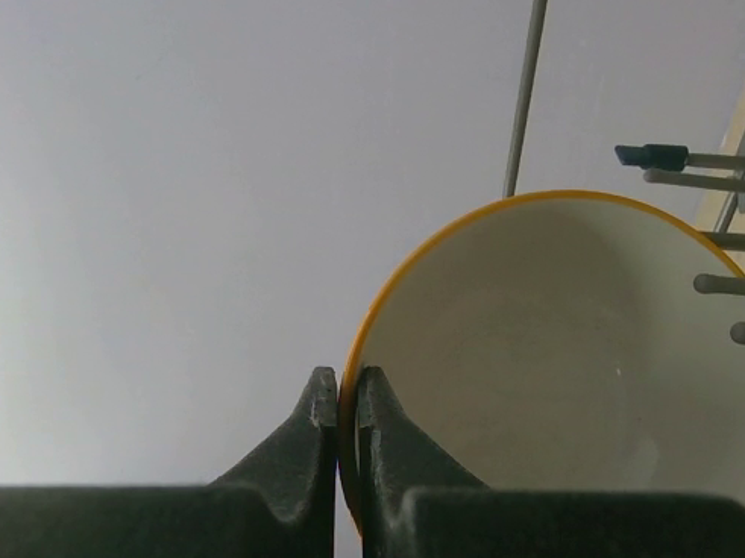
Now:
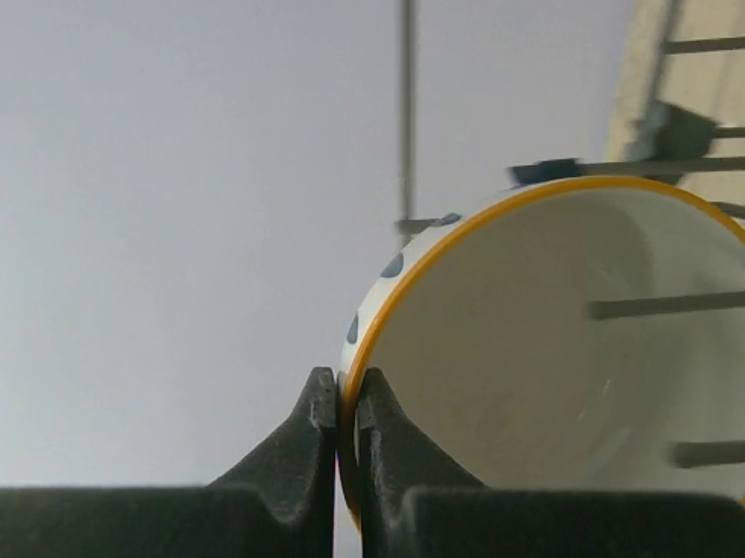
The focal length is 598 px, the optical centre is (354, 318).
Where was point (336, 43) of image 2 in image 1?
out of view
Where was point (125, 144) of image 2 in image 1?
[222, 16]
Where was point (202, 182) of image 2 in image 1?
[295, 68]
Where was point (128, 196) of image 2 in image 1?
[217, 76]
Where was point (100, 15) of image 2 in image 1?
out of view
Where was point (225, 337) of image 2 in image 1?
[293, 250]
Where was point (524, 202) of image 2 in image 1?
moved
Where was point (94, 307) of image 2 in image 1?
[166, 198]
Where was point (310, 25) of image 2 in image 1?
out of view
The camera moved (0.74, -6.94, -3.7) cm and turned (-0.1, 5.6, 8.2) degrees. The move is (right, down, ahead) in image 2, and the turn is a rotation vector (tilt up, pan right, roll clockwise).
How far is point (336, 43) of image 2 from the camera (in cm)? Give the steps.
In image 1: out of view, so can't triangulate
Depth by eye ≈ 40.7 cm
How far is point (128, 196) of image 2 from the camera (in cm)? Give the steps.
In image 1: (217, 76)
Lens distortion: small
Corrected for the turn = (217, 76) rotated by (0.1, -5.6, -8.2) degrees = (119, 94)
Parallax in y = 94 − 196 = -102 px
Pixels from centre = 94 − 318 = -224 px
Depth = (focal length × move down − pixels from centre × move ahead) ÷ parallax = (598 × (-6.94) − (-224) × (-3.7)) ÷ (-102) = (-4150.12 − 828.8) ÷ (-102) = -4978.92 ÷ (-102) = 48.8 cm
